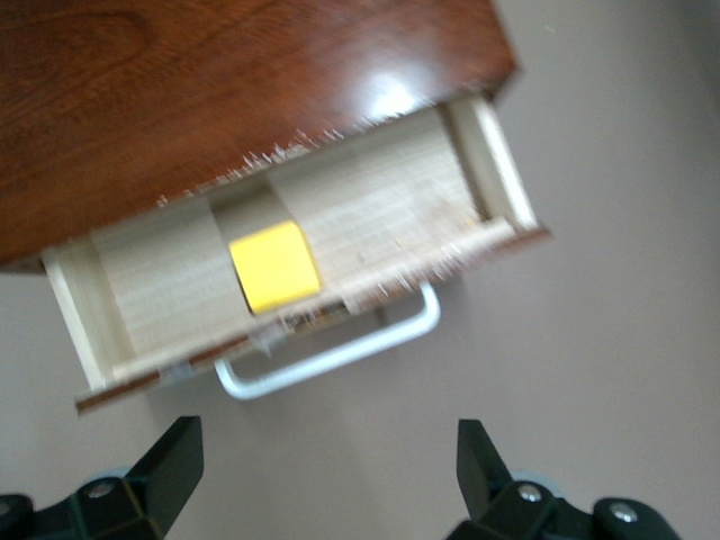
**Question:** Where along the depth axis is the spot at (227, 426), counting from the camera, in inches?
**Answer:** roughly 18.1 inches

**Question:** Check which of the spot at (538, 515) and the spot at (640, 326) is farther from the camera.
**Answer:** the spot at (640, 326)

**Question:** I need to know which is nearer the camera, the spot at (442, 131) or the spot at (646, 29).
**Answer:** the spot at (442, 131)

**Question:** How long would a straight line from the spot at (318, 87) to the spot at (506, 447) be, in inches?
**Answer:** roughly 15.8 inches

